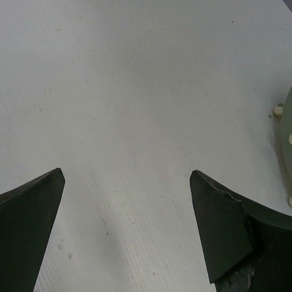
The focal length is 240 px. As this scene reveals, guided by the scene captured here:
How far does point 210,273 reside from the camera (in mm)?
113

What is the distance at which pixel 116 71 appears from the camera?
1.210ft

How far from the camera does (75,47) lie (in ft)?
1.199

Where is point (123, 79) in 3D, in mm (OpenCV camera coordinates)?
(-35, -102, 366)

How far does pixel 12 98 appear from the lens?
0.312 m

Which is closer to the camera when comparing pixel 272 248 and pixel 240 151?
pixel 272 248

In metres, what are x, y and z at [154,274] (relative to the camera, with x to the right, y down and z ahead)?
(0.010, 0.152, 0.278)

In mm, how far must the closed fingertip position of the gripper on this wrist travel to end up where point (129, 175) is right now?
168

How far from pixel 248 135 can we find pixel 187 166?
12.4cm

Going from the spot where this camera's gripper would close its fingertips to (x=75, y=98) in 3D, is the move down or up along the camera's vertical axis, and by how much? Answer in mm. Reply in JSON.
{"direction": "up", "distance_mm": 86}

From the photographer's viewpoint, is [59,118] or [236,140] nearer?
[59,118]

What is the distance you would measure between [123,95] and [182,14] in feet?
0.704

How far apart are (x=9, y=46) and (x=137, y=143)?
235mm

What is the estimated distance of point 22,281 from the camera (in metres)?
0.095

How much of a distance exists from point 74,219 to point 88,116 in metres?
0.139

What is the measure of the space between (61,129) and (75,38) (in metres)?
0.159

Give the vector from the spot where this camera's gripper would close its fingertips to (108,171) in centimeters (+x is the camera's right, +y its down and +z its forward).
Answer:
(-3.7, 1.4, 16.2)

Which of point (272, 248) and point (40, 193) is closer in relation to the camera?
point (272, 248)

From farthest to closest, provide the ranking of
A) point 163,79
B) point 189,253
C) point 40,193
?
point 163,79
point 189,253
point 40,193

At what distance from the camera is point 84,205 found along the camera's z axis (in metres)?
0.285

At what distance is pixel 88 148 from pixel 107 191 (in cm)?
6.4

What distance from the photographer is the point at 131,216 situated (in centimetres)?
29.6

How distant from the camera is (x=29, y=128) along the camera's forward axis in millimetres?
304

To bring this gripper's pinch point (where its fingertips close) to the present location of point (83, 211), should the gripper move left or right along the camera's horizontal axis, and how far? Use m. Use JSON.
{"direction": "left", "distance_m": 0.063}

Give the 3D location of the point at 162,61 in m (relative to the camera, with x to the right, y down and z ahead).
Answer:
(0.027, -0.140, 0.397)

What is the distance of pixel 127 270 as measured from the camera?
27.1 cm

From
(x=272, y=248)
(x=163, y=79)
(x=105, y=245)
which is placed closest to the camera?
(x=272, y=248)
